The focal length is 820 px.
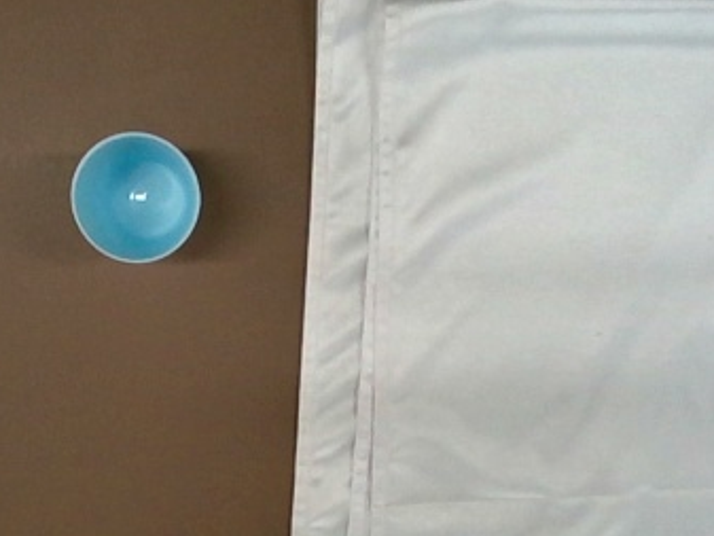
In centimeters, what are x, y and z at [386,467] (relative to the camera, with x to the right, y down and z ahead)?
(2.1, 14.5, 59.6)

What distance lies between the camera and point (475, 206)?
23.42 inches

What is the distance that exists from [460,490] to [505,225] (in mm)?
194

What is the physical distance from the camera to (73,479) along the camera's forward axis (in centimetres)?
56.3

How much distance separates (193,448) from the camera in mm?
576

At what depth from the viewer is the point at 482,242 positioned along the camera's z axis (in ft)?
1.960

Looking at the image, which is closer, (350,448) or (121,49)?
(121,49)

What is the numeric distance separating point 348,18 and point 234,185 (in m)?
0.135

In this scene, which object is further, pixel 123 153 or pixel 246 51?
pixel 246 51

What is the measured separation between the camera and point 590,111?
1.978 ft

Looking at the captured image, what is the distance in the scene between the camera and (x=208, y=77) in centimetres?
56.4

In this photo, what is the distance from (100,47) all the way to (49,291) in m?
0.170

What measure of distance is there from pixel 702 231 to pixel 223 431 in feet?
1.205

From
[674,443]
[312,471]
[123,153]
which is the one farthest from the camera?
[674,443]

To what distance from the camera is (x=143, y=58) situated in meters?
0.556

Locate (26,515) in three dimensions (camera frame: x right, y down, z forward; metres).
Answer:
(-0.239, 0.180, 0.558)

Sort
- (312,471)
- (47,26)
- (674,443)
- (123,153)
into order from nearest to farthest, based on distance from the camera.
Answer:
(123,153) < (47,26) < (312,471) < (674,443)

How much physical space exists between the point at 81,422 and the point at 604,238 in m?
0.394

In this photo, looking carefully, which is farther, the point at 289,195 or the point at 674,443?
the point at 674,443

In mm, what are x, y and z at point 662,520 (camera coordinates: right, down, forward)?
(226, 189, 633)

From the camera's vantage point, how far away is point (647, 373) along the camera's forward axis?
24.52 inches

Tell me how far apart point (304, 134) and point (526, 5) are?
170 mm

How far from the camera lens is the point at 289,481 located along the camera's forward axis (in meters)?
0.588
